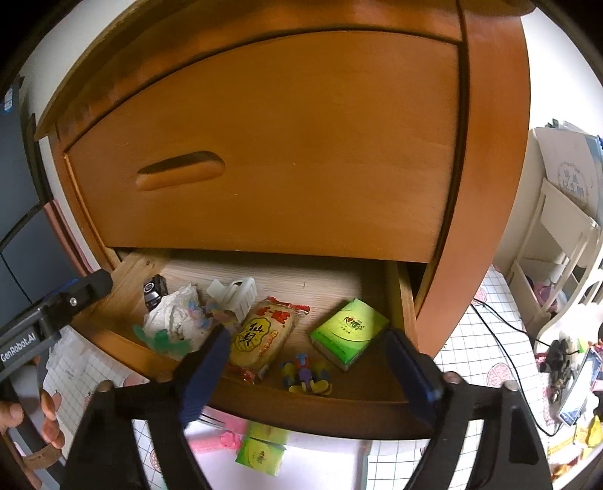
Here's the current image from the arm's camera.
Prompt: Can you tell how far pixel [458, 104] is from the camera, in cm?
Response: 8.3 cm

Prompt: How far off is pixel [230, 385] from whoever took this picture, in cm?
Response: 11.0 cm

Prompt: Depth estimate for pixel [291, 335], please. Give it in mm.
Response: 234 mm

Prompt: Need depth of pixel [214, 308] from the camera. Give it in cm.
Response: 22.9 cm

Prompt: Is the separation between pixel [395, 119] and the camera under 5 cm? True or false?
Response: false

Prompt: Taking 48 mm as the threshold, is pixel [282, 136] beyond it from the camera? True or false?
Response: true

